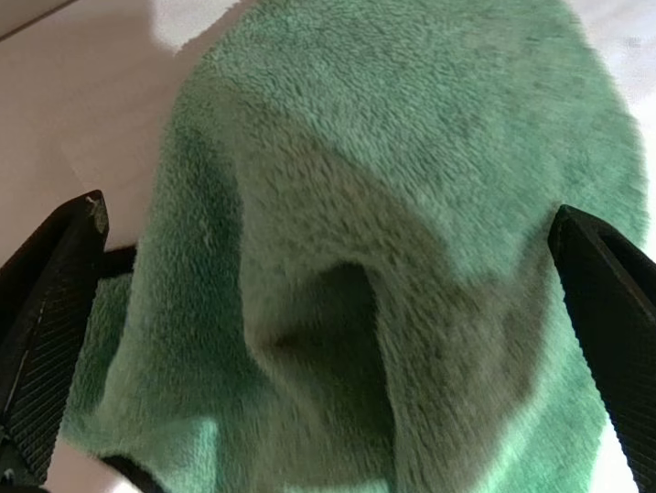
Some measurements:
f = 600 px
1. Where along the depth axis is the cloth at (384, 133), counting from the camera (centimeters)?
11.2cm
2. What's the distance to the spot at pixel (634, 357) from the camera position (centimeters)?
8.2cm
3. Okay, how far behind the spot at pixel (332, 220) does the spot at pixel (127, 260) sit (centimeters)?
5.1cm
